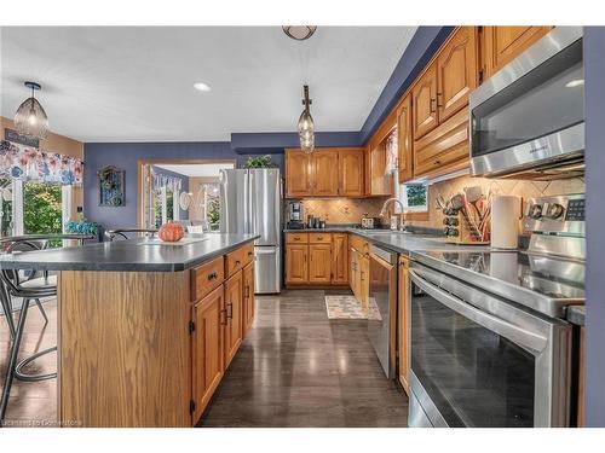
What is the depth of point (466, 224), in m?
1.907
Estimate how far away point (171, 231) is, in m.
2.131
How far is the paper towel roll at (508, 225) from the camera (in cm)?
155.0
